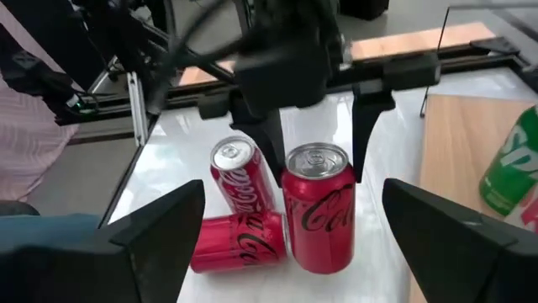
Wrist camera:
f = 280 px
Q1. Moving the gripper 0.3 m ahead, are its fingertips left short of the red can seen at [239, 243]?
A1. no

Q2. To reach the red can seen at [239, 243], does the green can seen at [508, 180] need to go left or right, judging by the image?
A2. left

Q3. What's the vertical direction in the image for the gripper to retreat from the red can seen at [239, 243]?
A3. up

